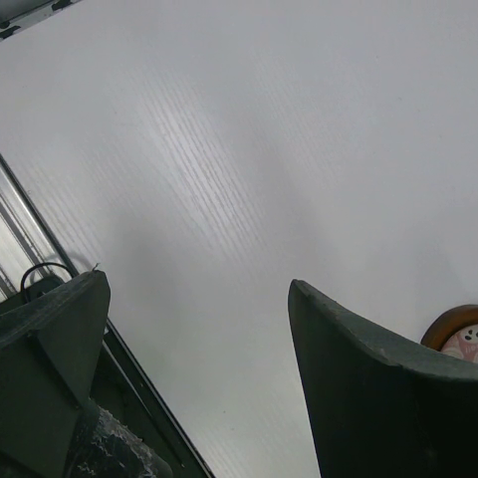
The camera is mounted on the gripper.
**gripper pushed 5.2cm where it points... still short of the darker brown coaster located at x=463, y=316?**
yes

**Looking at the image, is the darker brown coaster located at x=463, y=316 situated on the gripper's left or right?**
right

